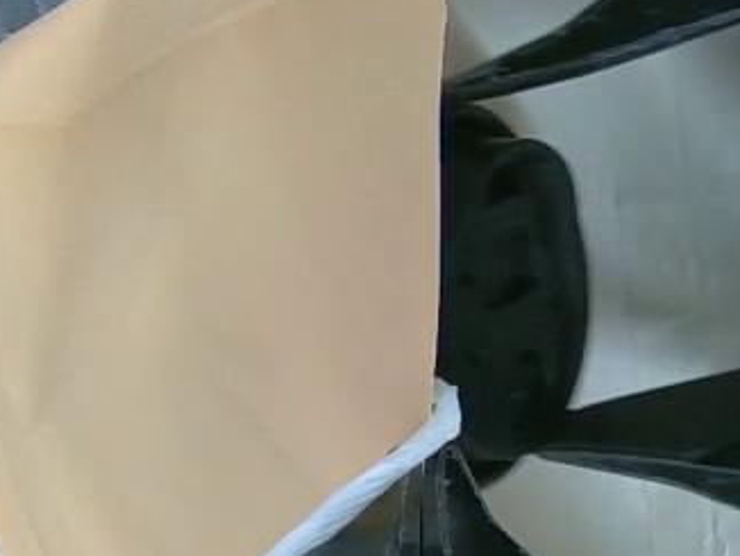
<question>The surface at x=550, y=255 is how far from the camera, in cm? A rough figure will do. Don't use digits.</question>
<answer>twenty-one centimetres</answer>
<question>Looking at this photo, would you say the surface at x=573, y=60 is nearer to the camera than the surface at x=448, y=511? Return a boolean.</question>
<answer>false</answer>
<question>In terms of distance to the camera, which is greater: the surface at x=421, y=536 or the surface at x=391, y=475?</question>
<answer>the surface at x=391, y=475</answer>
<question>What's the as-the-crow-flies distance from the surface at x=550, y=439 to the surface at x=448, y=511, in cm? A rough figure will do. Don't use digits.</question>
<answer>ten centimetres</answer>
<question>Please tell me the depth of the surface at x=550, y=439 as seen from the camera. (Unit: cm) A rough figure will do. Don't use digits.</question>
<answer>twenty centimetres</answer>
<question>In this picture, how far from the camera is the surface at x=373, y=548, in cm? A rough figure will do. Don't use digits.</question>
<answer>ten centimetres</answer>
